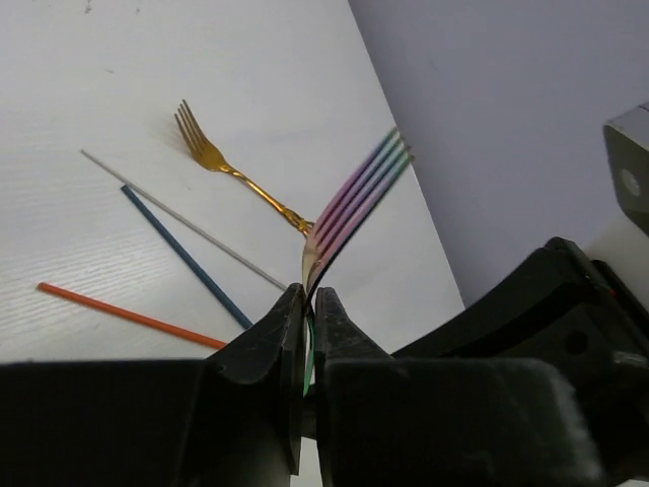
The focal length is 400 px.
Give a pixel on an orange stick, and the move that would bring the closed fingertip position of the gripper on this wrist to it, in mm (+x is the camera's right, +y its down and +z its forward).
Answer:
(132, 317), offset (-127, 30, 119)

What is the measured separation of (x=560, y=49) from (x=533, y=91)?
0.06 m

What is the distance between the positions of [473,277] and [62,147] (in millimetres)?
641

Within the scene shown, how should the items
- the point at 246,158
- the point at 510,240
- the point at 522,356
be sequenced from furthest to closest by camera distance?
the point at 510,240
the point at 246,158
the point at 522,356

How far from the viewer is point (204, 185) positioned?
0.34m

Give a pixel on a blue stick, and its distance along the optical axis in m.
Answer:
[183,253], 0.309 m

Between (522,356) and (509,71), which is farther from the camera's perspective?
(509,71)

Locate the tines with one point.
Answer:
(357, 193)

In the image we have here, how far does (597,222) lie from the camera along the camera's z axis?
0.58 m

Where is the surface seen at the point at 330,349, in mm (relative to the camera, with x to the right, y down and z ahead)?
(1, 21, 84)

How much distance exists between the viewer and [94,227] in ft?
0.88

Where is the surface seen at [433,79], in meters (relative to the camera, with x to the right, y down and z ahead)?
(0.179, -0.286, 0.665)

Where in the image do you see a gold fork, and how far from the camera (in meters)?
(217,161), 0.358 meters

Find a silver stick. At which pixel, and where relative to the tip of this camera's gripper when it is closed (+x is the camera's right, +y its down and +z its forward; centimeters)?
(172,214), offset (-11.6, -4.4, 16.3)

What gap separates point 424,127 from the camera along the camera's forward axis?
2.282 ft

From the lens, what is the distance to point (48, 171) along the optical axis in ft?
0.84

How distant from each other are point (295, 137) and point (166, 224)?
205 millimetres

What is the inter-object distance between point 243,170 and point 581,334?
1.065 feet

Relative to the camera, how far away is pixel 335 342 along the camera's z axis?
0.09m

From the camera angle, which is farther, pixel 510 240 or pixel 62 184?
pixel 510 240

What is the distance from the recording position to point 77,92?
284 mm

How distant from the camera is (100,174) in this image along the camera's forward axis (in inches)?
11.06
